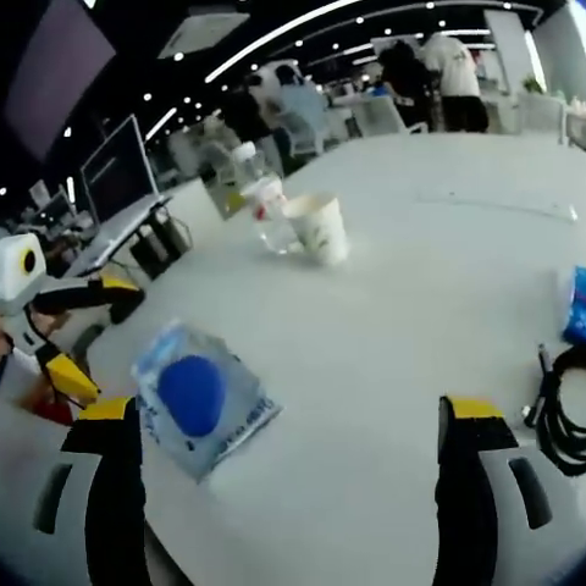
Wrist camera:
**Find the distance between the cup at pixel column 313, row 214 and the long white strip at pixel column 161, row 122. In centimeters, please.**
It comes to 534.0 centimeters.

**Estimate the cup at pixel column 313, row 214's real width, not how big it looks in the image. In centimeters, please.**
Maybe 5.8 centimeters.

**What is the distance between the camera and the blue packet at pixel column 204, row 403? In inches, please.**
8.4 inches from the camera.

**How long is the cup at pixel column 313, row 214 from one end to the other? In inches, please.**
About 3.9 inches.

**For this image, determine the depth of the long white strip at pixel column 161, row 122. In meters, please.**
About 3.840 meters from the camera.

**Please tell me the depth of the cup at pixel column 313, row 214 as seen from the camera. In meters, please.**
Maybe 0.279 meters.

